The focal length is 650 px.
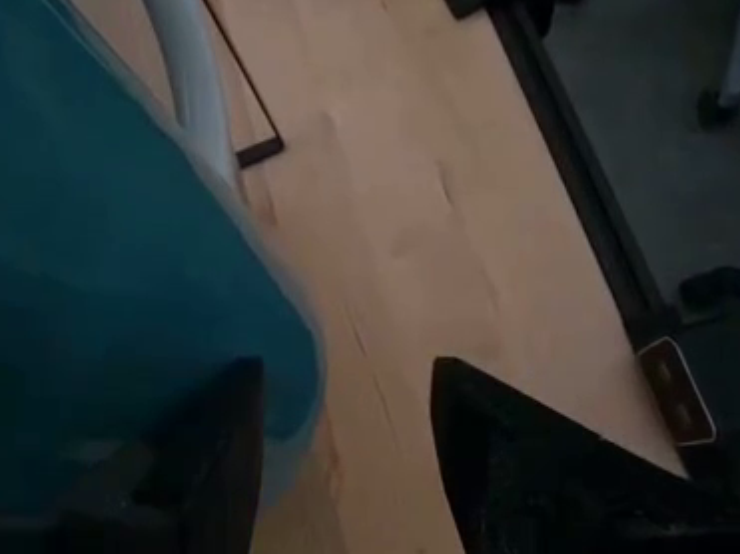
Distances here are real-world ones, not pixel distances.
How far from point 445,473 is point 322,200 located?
0.910 ft

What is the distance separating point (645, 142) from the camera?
1.251 meters

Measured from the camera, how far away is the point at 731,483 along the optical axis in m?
0.280

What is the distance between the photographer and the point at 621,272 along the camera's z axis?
33.2cm

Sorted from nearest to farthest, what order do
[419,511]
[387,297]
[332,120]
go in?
[419,511], [387,297], [332,120]

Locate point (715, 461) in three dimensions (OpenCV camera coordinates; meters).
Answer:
(0.142, 0.077, 0.282)

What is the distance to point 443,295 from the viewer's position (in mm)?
341

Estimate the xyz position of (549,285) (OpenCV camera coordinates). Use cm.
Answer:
(8.9, 0.5, 33.5)

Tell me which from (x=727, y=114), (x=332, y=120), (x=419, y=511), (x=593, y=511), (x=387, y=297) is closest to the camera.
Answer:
(x=593, y=511)

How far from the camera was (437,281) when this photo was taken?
1.127ft

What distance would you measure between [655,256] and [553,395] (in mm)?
962

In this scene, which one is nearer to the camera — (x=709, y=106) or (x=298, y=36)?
(x=298, y=36)

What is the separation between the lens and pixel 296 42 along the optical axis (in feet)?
1.316

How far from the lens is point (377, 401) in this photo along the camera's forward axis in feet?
1.079

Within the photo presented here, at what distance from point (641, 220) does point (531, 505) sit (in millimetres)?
1230

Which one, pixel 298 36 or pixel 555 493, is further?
pixel 298 36

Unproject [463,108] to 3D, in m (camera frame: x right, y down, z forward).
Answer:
(0.051, -0.095, 0.371)

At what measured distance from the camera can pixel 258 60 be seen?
15.80 inches

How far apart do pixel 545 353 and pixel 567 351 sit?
0.010 m

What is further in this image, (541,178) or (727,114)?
(727,114)

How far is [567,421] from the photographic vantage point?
8.4 centimetres

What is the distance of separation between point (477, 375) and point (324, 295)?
0.826 ft

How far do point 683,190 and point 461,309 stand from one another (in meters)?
1.025
